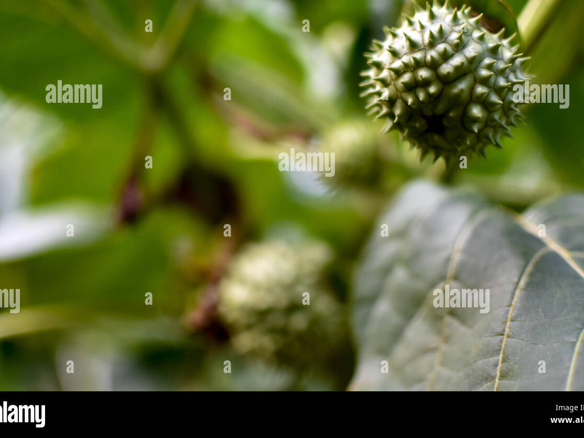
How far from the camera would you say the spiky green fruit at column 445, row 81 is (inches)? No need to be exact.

7 inches.

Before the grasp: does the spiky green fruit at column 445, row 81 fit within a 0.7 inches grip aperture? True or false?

False.

